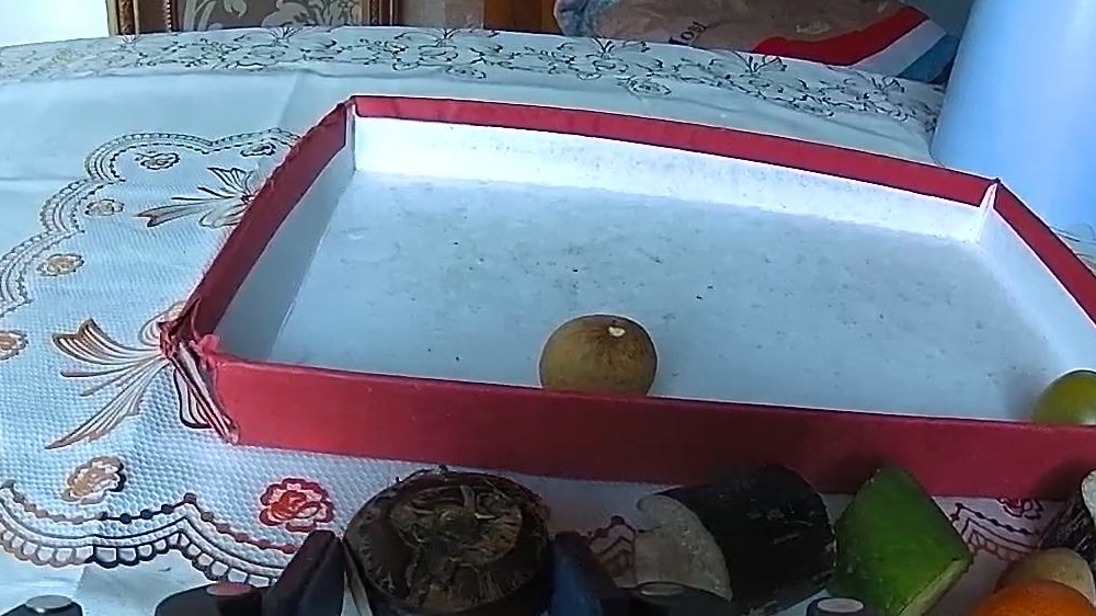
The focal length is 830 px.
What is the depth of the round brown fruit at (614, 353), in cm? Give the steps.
Physical size ≈ 3.0 cm
Edges: (543, 350), (656, 356)
Apparent size = sqrt((656 - 543)^2 + (356 - 350)^2) = 113 px
Depth = focal length * physical size / apparent size = 830 * 3.0 / 113 = 22.0 cm
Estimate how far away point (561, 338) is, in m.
0.215
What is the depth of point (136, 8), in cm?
78.8
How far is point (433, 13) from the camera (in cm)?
117.8
